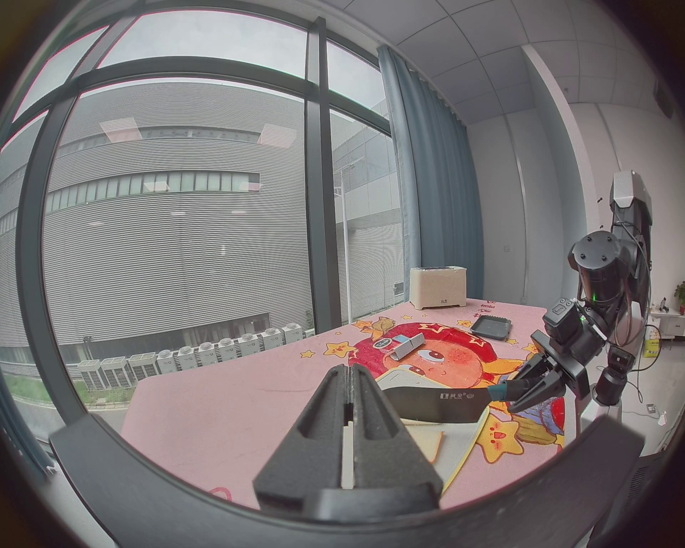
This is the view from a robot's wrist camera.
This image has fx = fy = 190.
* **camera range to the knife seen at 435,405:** 18.4 cm
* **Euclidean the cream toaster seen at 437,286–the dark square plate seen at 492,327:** 27.1 cm
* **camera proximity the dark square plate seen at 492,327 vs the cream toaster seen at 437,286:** the dark square plate
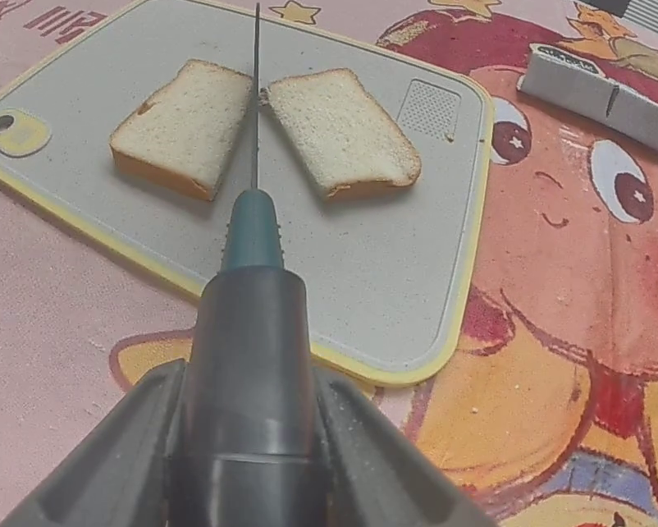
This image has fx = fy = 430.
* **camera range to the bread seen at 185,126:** 17.6 cm
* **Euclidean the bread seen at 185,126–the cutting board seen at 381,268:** 10.5 cm
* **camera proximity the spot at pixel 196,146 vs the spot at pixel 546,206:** the spot at pixel 196,146
